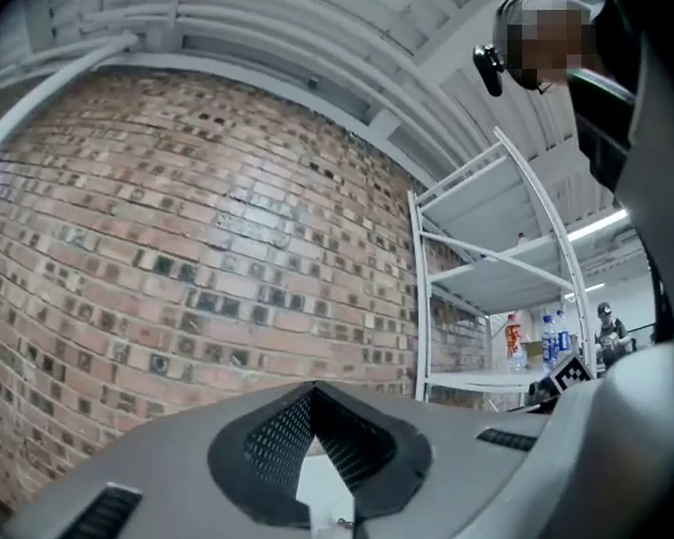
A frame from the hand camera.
Question: Judging by depth only, is point (411, 163) nearer to the viewer than point (363, 263)? Return a boolean.
Answer: False

Question: Work out how far point (257, 265) is from point (448, 159). (Unit: cm)
Answer: 165.7

Question: In this image, which is closer: point (448, 159) or point (200, 323)?
Answer: point (200, 323)

Question: Where along the depth axis is point (370, 197), counting from the camera (cm)?
Answer: 92.7

Question: How far back from the lens is point (257, 265) (cm)?
Answer: 51.6

Question: Point (324, 148) is less than 60cm from camera, true? Return a boolean.
Answer: False

